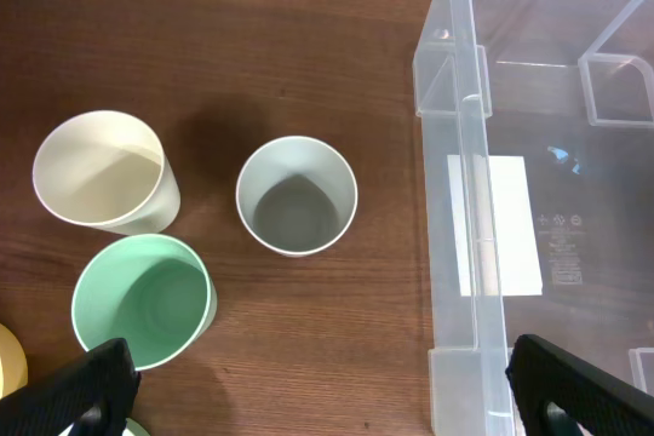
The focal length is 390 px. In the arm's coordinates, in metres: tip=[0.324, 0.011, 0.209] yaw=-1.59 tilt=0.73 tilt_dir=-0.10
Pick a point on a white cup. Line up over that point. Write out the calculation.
White cup: at (103, 179)
Spot straight below the gripper: (304, 338)
Offset right in the picture ≈ -0.157 m
Offset up in the picture ≈ 0.115 m
Picture right, in the arm's axes = (cos(yaw), sin(yaw)) = (cos(-1.59), sin(-1.59)) = (-0.019, -1.000)
Picture up, in the arm's axes = (-sin(yaw), cos(yaw)) = (1.000, -0.019)
Move = offset right * picture right + offset up * picture up = -0.157 * (-0.019, -1.000) + 0.115 * (1.000, -0.019) = (0.118, 0.155) m
New position = tip + move = (0.324, 0.011) + (0.118, 0.155) = (0.442, 0.166) m
Length of the move = sqrt(0.118^2 + 0.155^2) = 0.195 m
Lined up to begin with (within 0.02 m)? 0.195 >= 0.02, so no
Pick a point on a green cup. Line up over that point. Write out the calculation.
Green cup: at (144, 296)
Spot straight below the gripper: (304, 338)
Offset right in the picture ≈ -0.123 m
Offset up in the picture ≈ 0.030 m
Picture right, in the arm's axes = (cos(yaw), sin(yaw)) = (cos(-1.59), sin(-1.59)) = (-0.019, -1.000)
Picture up, in the arm's axes = (-sin(yaw), cos(yaw)) = (1.000, -0.019)
Move = offset right * picture right + offset up * picture up = -0.123 * (-0.019, -1.000) + 0.030 * (1.000, -0.019) = (0.032, 0.122) m
New position = tip + move = (0.324, 0.011) + (0.032, 0.122) = (0.356, 0.133) m
Length of the move = sqrt(0.032^2 + 0.122^2) = 0.126 m
Lined up to begin with (within 0.02 m)? 0.126 >= 0.02, so no
